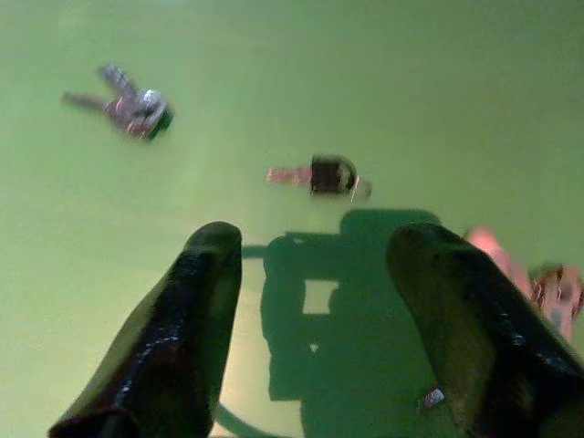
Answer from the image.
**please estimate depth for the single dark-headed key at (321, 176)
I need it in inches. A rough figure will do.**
6

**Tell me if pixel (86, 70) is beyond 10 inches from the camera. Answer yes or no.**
no

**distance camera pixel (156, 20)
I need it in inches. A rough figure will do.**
7

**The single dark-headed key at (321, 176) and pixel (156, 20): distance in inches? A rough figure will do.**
5

